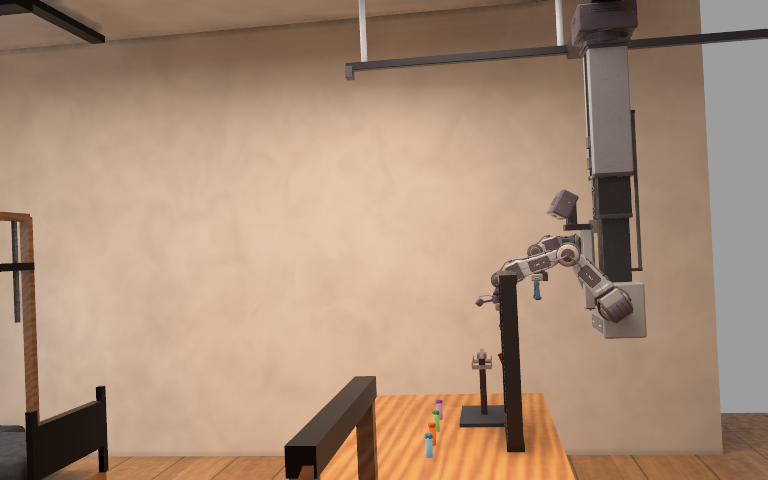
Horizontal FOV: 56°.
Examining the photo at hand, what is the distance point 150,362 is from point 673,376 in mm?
3781

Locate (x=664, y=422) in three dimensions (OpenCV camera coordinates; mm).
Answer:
(1915, 1246, 4891)

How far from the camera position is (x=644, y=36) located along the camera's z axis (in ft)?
16.183

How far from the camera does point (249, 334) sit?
5.314m

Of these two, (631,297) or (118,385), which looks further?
(118,385)

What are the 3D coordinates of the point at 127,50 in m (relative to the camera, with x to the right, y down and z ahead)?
(-1.959, -1.448, 5.472)

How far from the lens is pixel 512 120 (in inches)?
199.01

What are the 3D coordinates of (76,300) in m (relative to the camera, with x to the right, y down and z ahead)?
(-2.367, 0.466, 5.513)

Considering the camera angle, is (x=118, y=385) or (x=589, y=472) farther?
(x=118, y=385)

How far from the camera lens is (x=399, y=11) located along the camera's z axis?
512.3 centimetres

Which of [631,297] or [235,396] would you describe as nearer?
[631,297]

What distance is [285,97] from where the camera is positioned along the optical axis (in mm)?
5291

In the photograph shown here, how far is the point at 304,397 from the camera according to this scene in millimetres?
5251

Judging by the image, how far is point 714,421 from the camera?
4.845m

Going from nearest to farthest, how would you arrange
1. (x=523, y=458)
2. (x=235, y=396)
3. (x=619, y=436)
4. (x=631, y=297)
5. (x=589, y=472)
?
(x=523, y=458)
(x=631, y=297)
(x=589, y=472)
(x=619, y=436)
(x=235, y=396)

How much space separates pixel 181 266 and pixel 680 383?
366.5 cm

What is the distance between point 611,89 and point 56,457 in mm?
2865

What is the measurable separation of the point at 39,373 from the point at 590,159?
4.618 meters

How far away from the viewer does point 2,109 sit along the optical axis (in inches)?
221.10

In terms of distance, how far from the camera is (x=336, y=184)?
5231 mm

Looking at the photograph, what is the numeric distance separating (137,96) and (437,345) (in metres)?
2.938

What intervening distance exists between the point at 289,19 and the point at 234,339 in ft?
7.813

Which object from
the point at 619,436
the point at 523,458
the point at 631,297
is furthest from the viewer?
the point at 619,436
